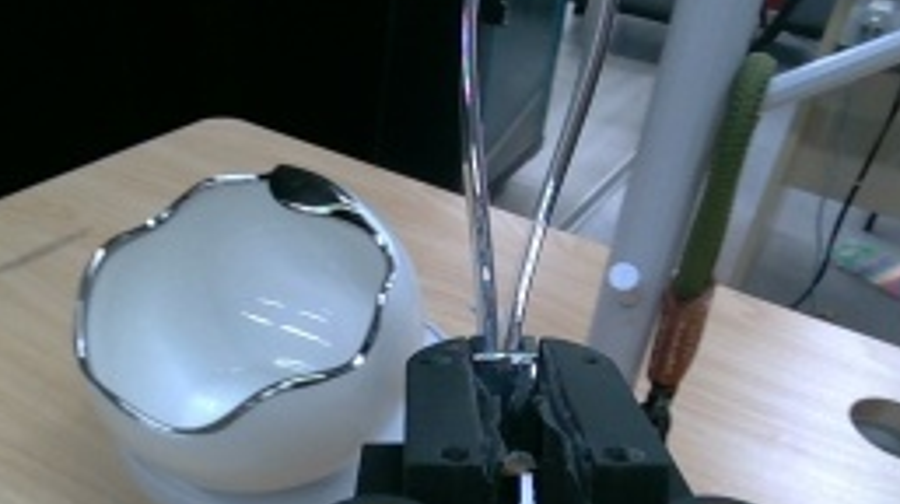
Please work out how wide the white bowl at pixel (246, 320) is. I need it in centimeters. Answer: 12
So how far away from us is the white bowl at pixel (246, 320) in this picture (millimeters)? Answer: 343
